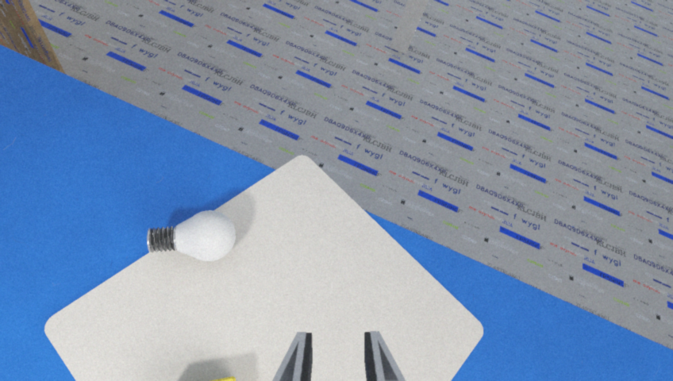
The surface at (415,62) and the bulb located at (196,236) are 2.026 m apart.
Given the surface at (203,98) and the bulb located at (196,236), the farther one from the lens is the surface at (203,98).
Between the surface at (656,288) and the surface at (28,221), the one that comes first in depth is the surface at (28,221).
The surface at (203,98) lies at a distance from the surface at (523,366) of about 1.644 m.
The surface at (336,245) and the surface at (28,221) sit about 0.324 m from each other.
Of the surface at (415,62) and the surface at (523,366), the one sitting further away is the surface at (415,62).
